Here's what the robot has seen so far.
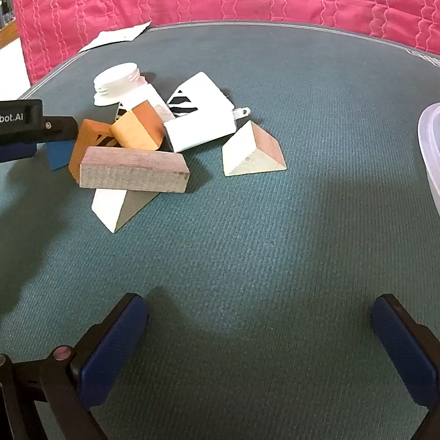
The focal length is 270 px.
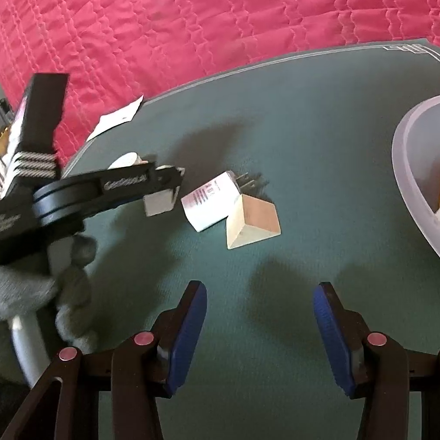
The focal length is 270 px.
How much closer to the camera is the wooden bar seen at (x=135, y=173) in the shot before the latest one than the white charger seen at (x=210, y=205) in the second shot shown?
6.5 centimeters

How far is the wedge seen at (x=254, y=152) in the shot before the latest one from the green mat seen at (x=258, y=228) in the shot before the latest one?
approximately 4.4 centimeters

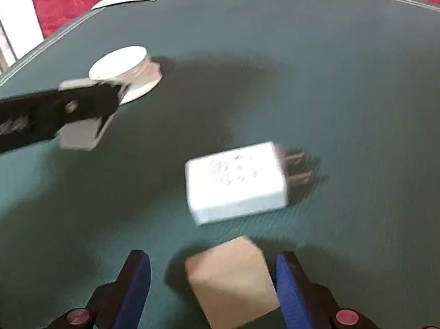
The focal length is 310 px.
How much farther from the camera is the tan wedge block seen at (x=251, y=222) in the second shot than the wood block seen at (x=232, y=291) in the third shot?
5.5 centimeters

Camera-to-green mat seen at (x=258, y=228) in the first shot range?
approximately 13.8 centimeters

